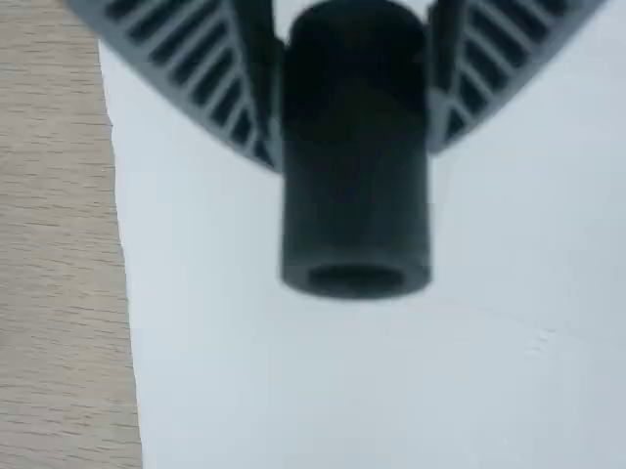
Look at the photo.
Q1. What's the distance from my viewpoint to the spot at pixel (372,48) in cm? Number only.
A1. 6.3

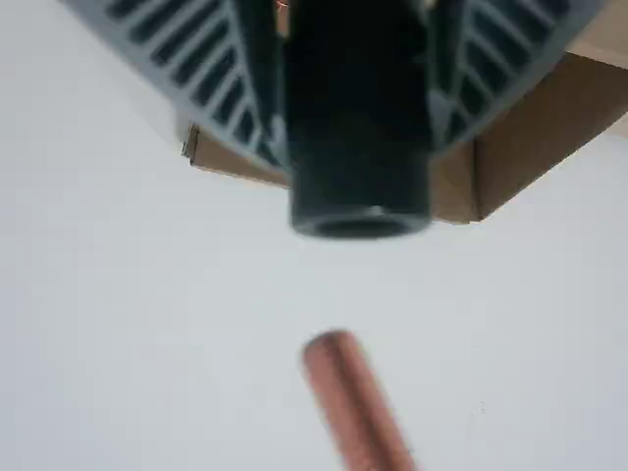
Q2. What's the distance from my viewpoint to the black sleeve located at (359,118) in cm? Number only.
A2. 7.4

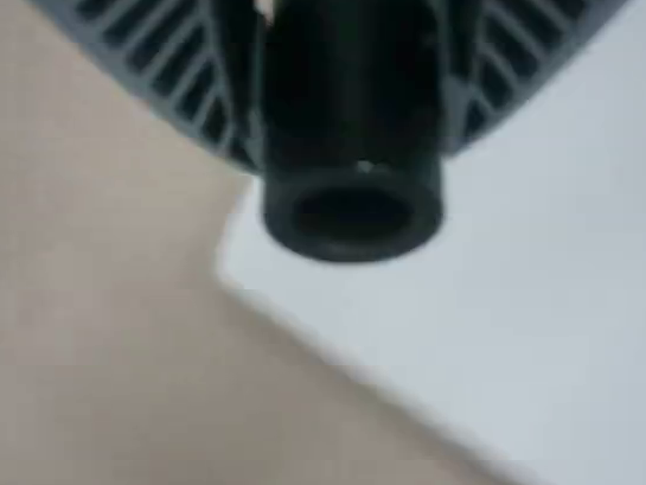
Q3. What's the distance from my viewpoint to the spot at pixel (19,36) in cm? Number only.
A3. 21.6

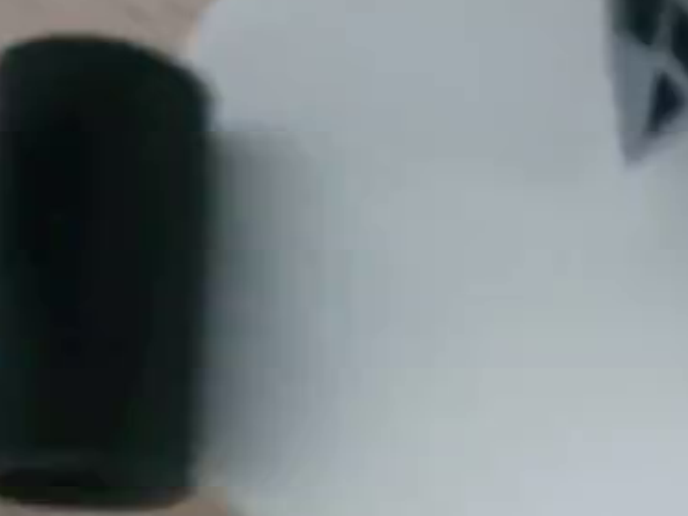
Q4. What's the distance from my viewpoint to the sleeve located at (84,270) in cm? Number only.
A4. 10.8

